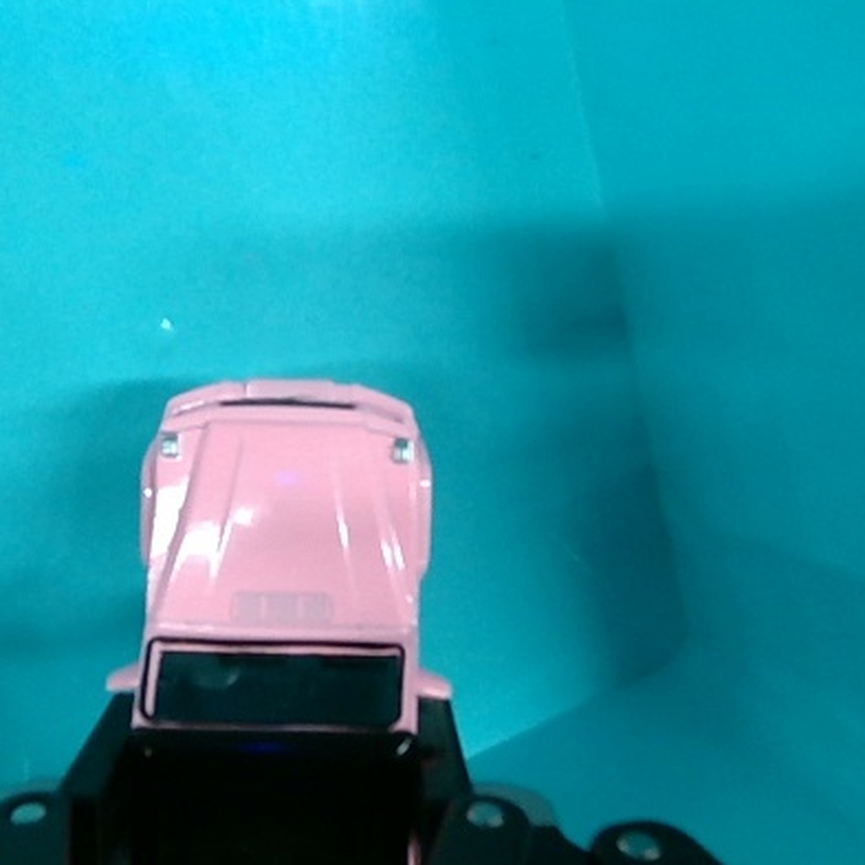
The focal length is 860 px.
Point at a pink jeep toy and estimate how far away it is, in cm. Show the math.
Location: (287, 489)
Opposite edges: (278, 729), (284, 381)
Size in the image = √((284 - 278)² + (729 - 381)²) = 348 px
True size ≈ 6.0 cm
Depth = focal length × true size / size in the image = 860 × 6.0 / 348 = 14.8 cm
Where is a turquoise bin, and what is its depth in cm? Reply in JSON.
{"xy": [650, 188], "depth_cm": 18.6}
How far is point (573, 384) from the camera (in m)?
0.21
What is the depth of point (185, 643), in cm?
13.9
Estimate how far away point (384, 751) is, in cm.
13.5
